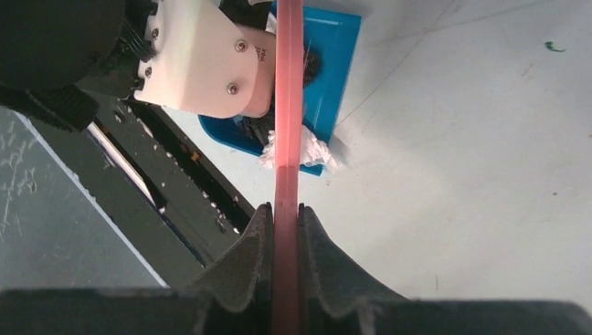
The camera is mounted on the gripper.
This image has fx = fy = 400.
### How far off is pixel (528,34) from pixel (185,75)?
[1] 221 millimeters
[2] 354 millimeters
1

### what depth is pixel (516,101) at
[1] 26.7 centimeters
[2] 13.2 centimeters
1

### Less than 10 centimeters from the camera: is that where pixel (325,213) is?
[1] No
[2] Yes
1

